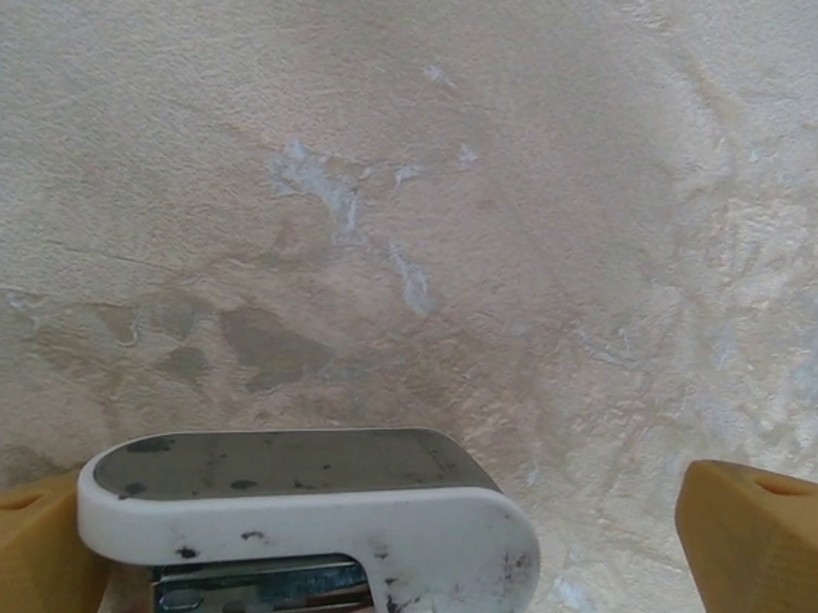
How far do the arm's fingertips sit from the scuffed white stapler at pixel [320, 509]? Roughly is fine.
1 inch.

